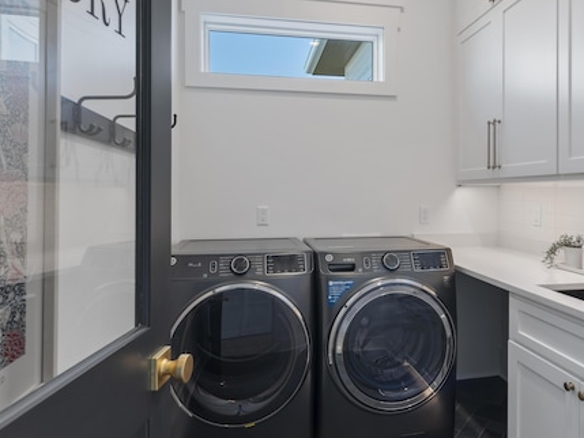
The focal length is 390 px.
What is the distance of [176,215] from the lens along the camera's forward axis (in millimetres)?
2422

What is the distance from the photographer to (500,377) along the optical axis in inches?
101

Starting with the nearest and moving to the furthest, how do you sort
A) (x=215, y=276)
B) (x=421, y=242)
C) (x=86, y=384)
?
1. (x=86, y=384)
2. (x=215, y=276)
3. (x=421, y=242)

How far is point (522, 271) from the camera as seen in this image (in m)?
1.75

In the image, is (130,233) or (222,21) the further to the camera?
(222,21)

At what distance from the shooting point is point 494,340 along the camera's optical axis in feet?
8.47

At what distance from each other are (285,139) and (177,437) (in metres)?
1.64

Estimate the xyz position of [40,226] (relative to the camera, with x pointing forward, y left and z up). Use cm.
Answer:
(69, 39, -1)

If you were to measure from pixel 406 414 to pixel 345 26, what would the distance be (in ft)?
7.51

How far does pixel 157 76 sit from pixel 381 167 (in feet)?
6.15

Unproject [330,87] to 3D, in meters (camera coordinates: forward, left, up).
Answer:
(2.44, -0.25, 0.84)

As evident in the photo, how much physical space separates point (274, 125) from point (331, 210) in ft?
2.10

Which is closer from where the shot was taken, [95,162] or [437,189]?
[95,162]

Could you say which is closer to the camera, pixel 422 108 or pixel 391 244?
pixel 391 244

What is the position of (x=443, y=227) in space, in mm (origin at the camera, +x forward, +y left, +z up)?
(2568, -1037, -59)

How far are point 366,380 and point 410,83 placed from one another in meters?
1.83

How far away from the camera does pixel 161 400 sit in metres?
0.93

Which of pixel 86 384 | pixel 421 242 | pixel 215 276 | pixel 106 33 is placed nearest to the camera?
pixel 86 384

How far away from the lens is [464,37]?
2.31 metres

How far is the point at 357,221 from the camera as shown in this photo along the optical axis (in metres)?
2.52

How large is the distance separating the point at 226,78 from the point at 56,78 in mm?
1772

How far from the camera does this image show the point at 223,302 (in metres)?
1.84

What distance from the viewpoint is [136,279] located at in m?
0.86
